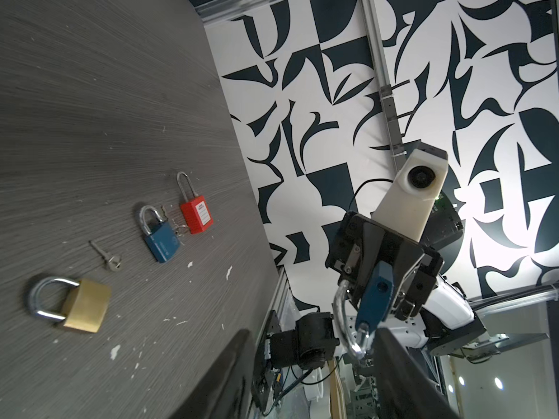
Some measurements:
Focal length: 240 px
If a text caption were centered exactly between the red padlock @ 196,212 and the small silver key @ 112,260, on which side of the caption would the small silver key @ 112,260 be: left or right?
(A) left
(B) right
A
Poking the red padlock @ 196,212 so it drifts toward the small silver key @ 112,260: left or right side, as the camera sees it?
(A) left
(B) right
B
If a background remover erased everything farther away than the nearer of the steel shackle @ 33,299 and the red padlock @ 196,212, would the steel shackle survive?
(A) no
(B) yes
B
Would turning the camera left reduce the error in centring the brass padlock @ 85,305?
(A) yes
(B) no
A
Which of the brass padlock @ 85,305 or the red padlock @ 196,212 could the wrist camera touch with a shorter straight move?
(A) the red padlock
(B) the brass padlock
B
